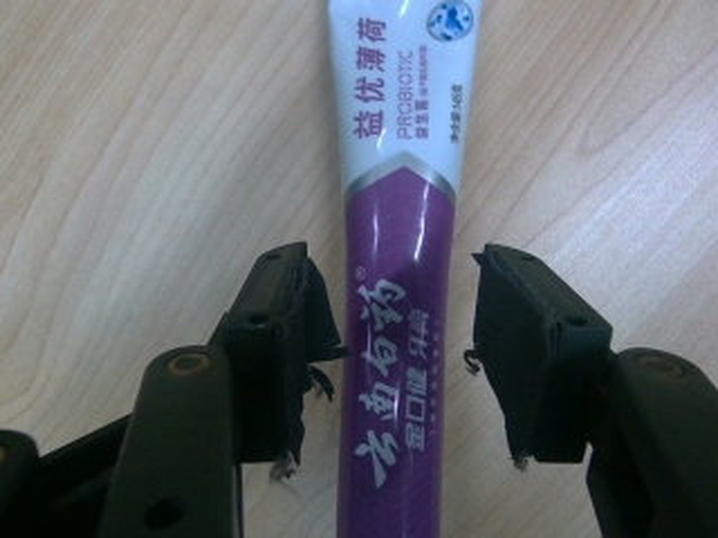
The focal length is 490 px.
Taking depth into account, the toothpaste tube located at (402, 256) and the spot at (344, 478) are 6.2cm apart.
The toothpaste tube located at (402, 256) lies at roughly 12.7cm from the camera.
In this photo, of the spot at (436, 516) and the spot at (676, 377), the one closer to the camera is the spot at (676, 377).
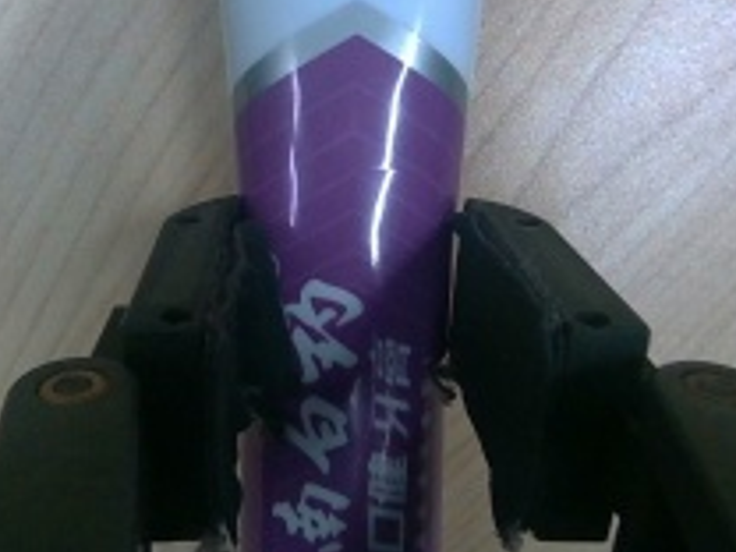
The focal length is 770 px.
Taking depth into account, the spot at (394, 33) and the toothpaste tube located at (352, 118) are 1.0cm apart.
The toothpaste tube located at (352, 118) lies at roughly 8.3cm from the camera.
